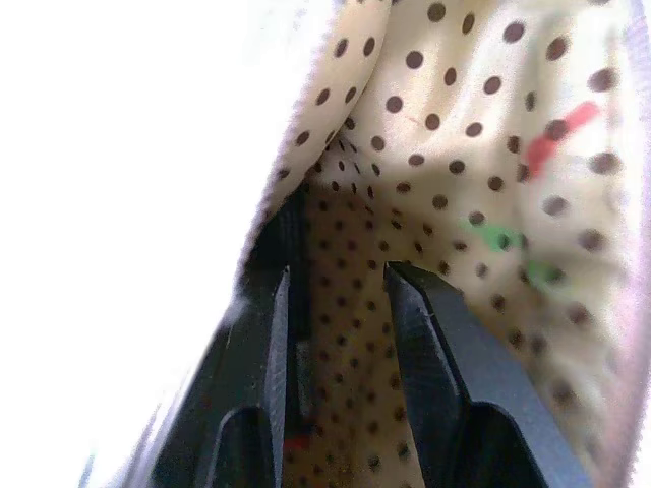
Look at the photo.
Question: Compare the spot at <501, 293> with the spot at <508, 378>: which one is closer to the camera?
Answer: the spot at <508, 378>

Question: how far apart the spot at <371, 134> and the spot at <456, 95>
I need it in centimeters.
Answer: 2.3 centimeters

Question: What's the depth to the spot at <371, 134>? I need it in centimeters.
Answer: 10.4 centimeters

Question: Looking at this photo, what's the depth of the spot at <456, 95>? I need it in centimeters.
Answer: 8.9 centimeters

Question: distance camera the spot at <401, 87>
I need it in centimeters.
Answer: 9.5 centimeters

